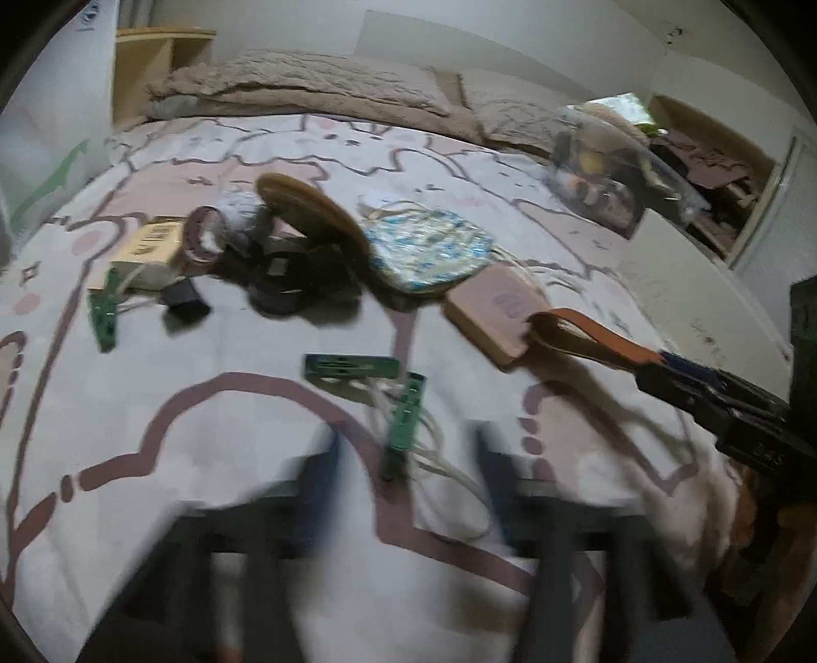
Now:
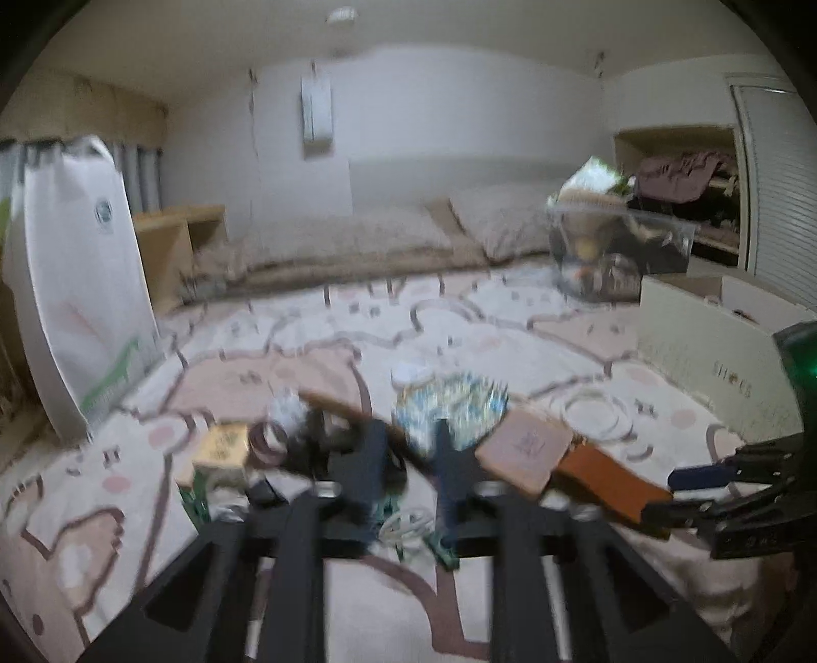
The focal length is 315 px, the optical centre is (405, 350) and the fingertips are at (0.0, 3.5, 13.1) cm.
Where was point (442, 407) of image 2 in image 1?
[416, 238]
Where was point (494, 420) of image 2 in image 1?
[473, 266]
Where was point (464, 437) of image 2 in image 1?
[438, 272]
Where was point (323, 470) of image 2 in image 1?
[261, 274]
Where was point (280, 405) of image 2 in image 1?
[227, 200]
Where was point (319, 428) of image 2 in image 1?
[268, 231]
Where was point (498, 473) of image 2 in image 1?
[471, 320]
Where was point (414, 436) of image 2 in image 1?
[380, 253]
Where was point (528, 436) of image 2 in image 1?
[508, 294]
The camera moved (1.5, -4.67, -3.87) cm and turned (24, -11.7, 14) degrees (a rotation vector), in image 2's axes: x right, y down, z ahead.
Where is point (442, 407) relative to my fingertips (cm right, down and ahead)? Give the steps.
In image 1: (416, 238)
Lens distortion: too large to triangulate
Depth ≈ 29.1 cm
Right of the camera ≈ 3.5 cm
Down from the camera ≈ 5.4 cm
Offset = (right, down, depth) − fingertips = (3.5, 5.4, 29.1) − (0.0, 3.5, 13.1) = (3.5, 1.9, 16.0) cm
Between the fingers? no
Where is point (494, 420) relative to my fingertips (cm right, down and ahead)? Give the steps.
In image 1: (473, 266)
Lens distortion: too large to triangulate
Depth ≈ 25.7 cm
Right of the camera ≈ 7.6 cm
Down from the camera ≈ 6.0 cm
Offset = (right, down, depth) − fingertips = (7.6, 6.0, 25.7) − (0.0, 3.5, 13.1) = (7.6, 2.5, 12.6) cm
Between the fingers? no
